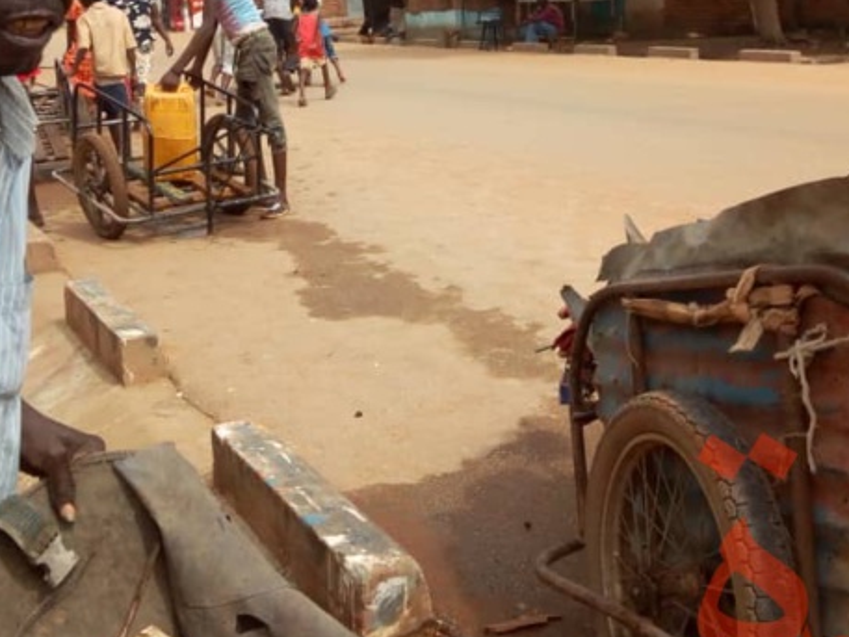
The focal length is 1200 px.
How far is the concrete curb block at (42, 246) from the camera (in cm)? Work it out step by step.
Edge pixels: (29, 222), (39, 275)
True size ≈ 33.6 cm
Size in the image = √((39 - 29)² + (275 - 222)²) = 54 px
Distance = focal length × true size / size in the image = 1200 × 33.6 / 54 = 746.7 cm
